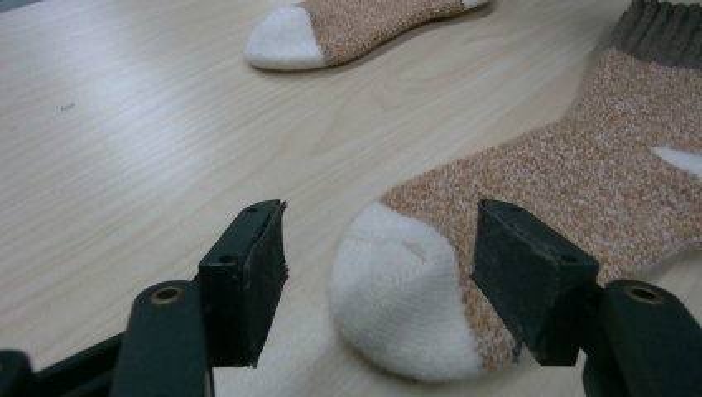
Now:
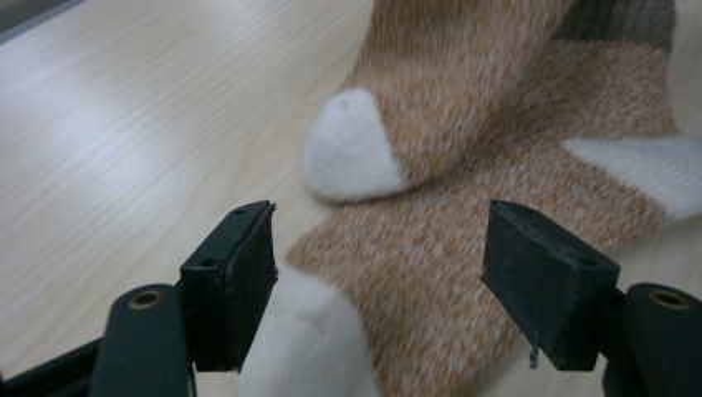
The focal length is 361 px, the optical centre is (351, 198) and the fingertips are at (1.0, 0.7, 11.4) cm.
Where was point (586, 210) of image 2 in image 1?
[672, 209]
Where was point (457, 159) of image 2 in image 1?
[548, 146]
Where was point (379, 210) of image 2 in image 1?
[472, 176]
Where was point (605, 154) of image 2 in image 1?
[694, 164]
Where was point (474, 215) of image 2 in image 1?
[562, 195]
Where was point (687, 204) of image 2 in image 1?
out of view
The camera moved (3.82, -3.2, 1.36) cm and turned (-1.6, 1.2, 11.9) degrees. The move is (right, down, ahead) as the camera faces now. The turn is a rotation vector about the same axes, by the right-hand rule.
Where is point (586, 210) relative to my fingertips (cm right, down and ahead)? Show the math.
Match in image 1: (672, 209)
Lens distortion: small
Without the rotation = (672, 209) rotated by (1.6, -1.2, -11.9) degrees = (654, 134)
Parallax in y = 134 - 210 = -76 px
Pixels from centre = 134 - 198 = -64 px
Depth = (focal length · move down - pixels from centre · move ahead) / parallax = (361 · (-3.2) - (-64) · 1.36) / (-76) = (-1155.2 - (-87.04)) / (-76) = -1068.16 / (-76) = 14.1 cm
Right of the camera = (x - centre x) · depth / focal length = (586 - 351) · 14.1 / 361 = 9.2 cm
Down from the camera = (y - centre y) · depth / focal length = (210 - 198) · 14.1 / 361 = 0.5 cm
From the fingertips = (right, down, depth) - fingertips = (9.2, 0.5, 14.1) - (1.0, 0.7, 11.4) = (8.2, -0.2, 2.7) cm
Between the fingers? no
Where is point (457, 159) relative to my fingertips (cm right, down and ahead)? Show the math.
Match in image 1: (548, 146)
Lens distortion: small
Without the rotation = (548, 146) rotated by (1.6, -1.2, -11.9) degrees = (524, 98)
Parallax in x = 524 - 457 = 67 px
Pixels from centre = 524 - 351 = 173 px
Depth = (focal length · move right - pixels from centre · move ahead) / parallax = (361 · 3.82 - 173 · 1.36) / 67 = (1379.02 - 235.28) / 67 = 1143.74 / 67 = 17.1 cm
Right of the camera = (x - centre x) · depth / focal length = (457 - 351) · 17.1 / 361 = 5.0 cm
Down from the camera = (y - centre y) · depth / focal length = (159 - 198) · 17.1 / 361 = -1.8 cm
From the fingertips = (right, down, depth) - fingertips = (5.0, -1.8, 17.1) - (1.0, 0.7, 11.4) = (4.0, -2.5, 5.7) cm
Between the fingers? no
